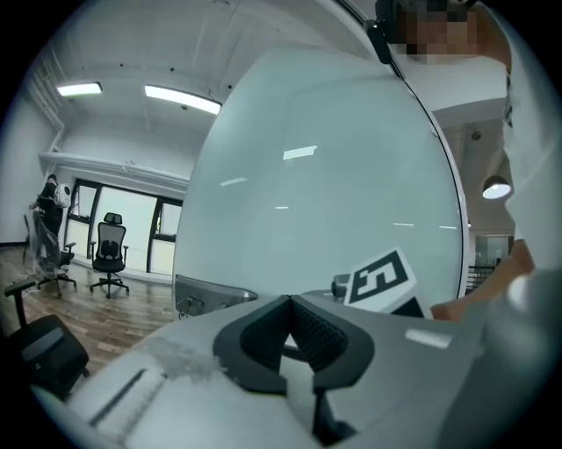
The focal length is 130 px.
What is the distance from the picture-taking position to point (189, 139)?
2.229 m

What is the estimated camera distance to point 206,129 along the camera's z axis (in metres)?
2.184

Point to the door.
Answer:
[333, 203]

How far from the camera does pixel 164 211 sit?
2.226 metres

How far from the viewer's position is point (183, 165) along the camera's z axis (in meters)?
2.219

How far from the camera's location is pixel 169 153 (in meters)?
2.035

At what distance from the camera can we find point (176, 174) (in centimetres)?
215.2

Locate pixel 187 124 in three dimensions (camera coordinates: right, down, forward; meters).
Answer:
(-1.982, -2.098, 1.986)

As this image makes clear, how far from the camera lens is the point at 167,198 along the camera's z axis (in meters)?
2.241

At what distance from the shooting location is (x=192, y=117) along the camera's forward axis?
1.839m
